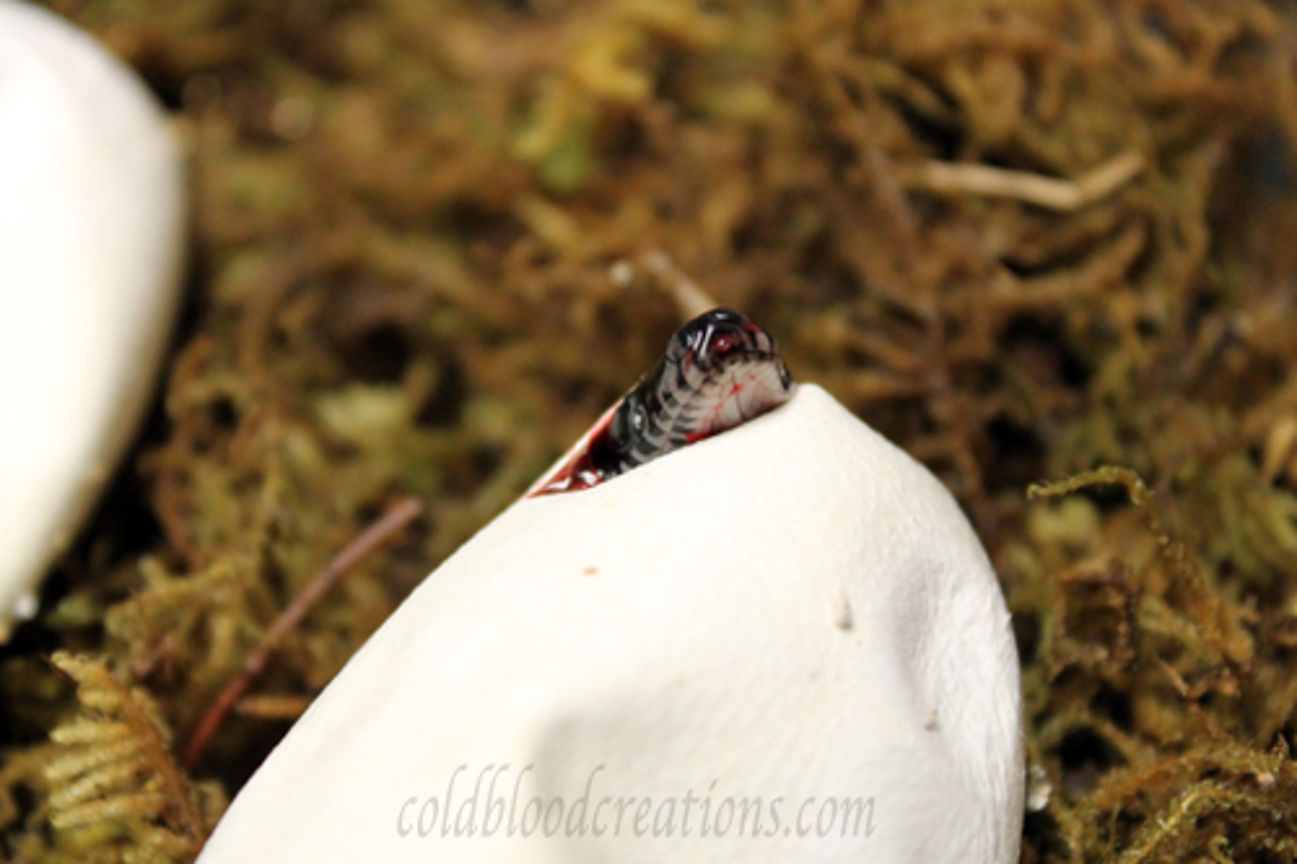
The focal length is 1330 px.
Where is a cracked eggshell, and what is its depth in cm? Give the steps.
Position in the image: (675, 673)
Edges: (232, 805), (1002, 603)
Size in pixels = √((1002 − 232)² + (805 − 603)²) = 796 px
True size ≈ 2.3 cm
Depth = focal length × true size / size in pixels = 1330 × 2.3 / 796 = 3.8 cm
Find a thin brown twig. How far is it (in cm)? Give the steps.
Position in the image: (297, 616)
Edges: (185, 766), (405, 499)
Size in pixels = √((405 − 185)² + (766 − 499)²) = 346 px
True size ≈ 1.4 cm
Depth = focal length × true size / size in pixels = 1330 × 1.4 / 346 = 5.4 cm
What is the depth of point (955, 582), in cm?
4.3
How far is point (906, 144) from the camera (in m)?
0.07
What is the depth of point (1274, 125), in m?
0.07
